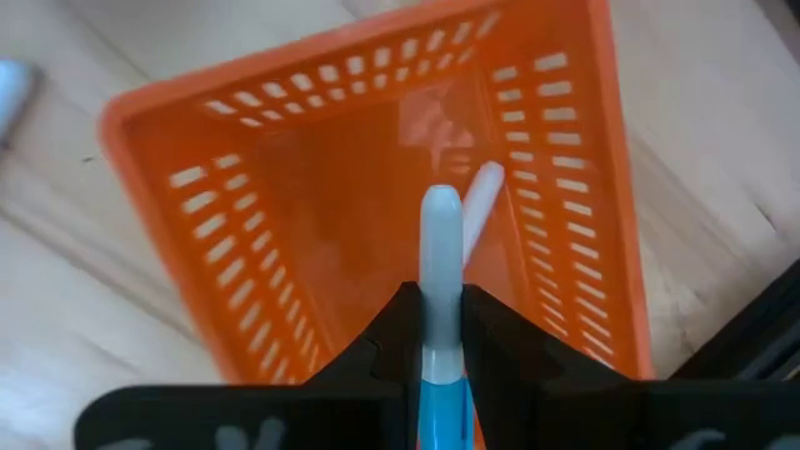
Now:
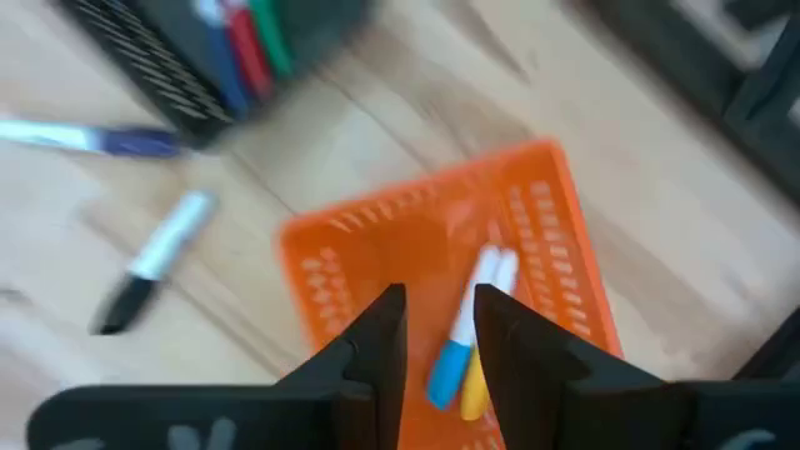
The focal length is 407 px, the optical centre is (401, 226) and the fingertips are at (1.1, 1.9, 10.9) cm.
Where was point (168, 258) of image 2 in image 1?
out of view
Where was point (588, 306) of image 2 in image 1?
[604, 244]
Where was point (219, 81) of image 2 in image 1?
out of view
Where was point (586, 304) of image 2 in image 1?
[603, 240]
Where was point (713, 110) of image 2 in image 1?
out of view
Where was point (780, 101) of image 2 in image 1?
out of view
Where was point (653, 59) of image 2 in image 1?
out of view
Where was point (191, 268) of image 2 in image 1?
[11, 177]
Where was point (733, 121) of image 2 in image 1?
out of view
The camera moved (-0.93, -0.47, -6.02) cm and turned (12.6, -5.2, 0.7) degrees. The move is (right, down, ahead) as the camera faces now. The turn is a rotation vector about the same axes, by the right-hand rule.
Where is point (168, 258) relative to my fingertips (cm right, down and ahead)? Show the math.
Same point in image 1: out of view, so can't triangulate
Estimated depth ≈ 19.7 cm
Right of the camera = (x − centre x) × depth / focal length = (168 − 401) × 19.7 / 407 = -11.3 cm
Down from the camera = (y − centre y) × depth / focal length = (258 − 226) × 19.7 / 407 = 1.5 cm
Offset = (right, down, depth) − fingertips = (-11.3, 1.5, 19.7) − (1.1, 1.9, 10.9) = (-12.4, -0.4, 8.8) cm
Between the fingers? no
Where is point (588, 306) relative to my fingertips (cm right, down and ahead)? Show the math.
Same point in image 1: (604, 244)
Lens distortion: small
Without the rotation = (604, 244) rotated by (-12.6, 5.2, -0.7) degrees = (662, 337)
Shift in x = 662 − 588 = 74 px
Pixels from centre = 662 − 401 = 261 px
Depth = (focal length × move right − pixels from centre × move ahead) / shift = (407 × (-0.93) − 261 × (-6.02)) / 74 = (-378.51 − (-1571.22)) / 74 = 1192.71 / 74 = 16.1 cm
Right of the camera = (x − centre x) × depth / focal length = (588 − 401) × 16.1 / 407 = 7.4 cm
Down from the camera = (y − centre y) × depth / focal length = (306 − 226) × 16.1 / 407 = 3.2 cm
Offset = (right, down, depth) − fingertips = (7.4, 3.2, 16.1) − (1.1, 1.9, 10.9) = (6.3, 1.3, 5.2) cm
Between the fingers? no
